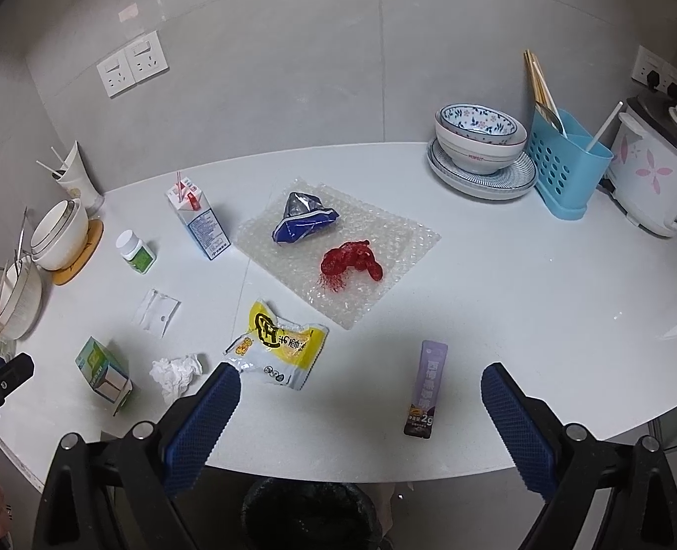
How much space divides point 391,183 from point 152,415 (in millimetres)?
488

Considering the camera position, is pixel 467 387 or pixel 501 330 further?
pixel 501 330

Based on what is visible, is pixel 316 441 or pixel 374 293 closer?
pixel 316 441

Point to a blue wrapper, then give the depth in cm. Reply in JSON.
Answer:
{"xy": [304, 223], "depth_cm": 39.1}

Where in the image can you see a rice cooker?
[664, 169]

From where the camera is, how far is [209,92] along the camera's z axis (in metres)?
0.460

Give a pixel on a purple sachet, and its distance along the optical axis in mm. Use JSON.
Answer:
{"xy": [426, 387], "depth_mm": 287}

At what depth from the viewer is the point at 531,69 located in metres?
0.345

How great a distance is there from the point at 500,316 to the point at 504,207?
0.199 m

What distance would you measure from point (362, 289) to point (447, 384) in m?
0.148

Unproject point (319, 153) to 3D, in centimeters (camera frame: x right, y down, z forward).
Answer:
(-3.9, -23.0, 55.2)

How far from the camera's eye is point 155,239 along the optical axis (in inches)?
19.03

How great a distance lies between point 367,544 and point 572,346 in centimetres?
51.3

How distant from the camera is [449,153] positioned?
43.5cm

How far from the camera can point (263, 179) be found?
52.7cm

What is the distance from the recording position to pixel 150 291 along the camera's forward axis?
0.412 meters

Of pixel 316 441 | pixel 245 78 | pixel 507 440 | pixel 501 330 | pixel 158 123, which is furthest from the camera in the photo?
pixel 158 123

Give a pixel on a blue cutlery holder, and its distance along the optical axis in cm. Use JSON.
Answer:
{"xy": [565, 169], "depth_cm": 35.0}

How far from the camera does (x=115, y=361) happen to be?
33.6cm

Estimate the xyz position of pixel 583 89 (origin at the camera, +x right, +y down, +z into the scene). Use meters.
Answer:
(0.461, -0.370, 0.364)

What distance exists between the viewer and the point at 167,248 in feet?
1.516
